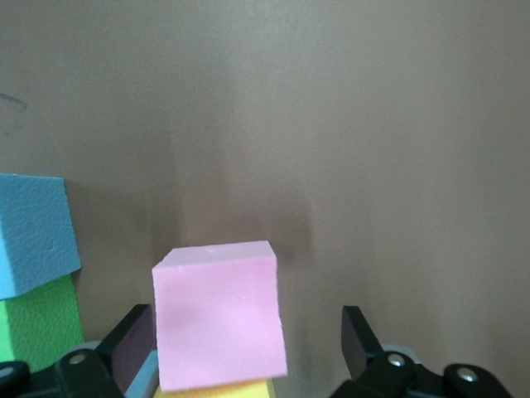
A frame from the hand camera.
If the image were displayed upside down on a monitor, which of the light blue block at pixel (144,385) or the green block at pixel (39,319) would a viewer see further down the screen?
Options: the green block | the light blue block
the green block
To help someone find the green block at pixel (39,319), should I tell them to look right of the pink block at pixel (219,336) in the image?
Options: no | yes
no
Suppose the green block at pixel (39,319) is pushed on its left side, camera view. Does it slide toward the pink block at pixel (219,336)?
Options: yes | no
yes
Treated as a south-up map, would the green block at pixel (39,319) lie to the north of the light blue block at pixel (144,385)?
Options: no | yes
no
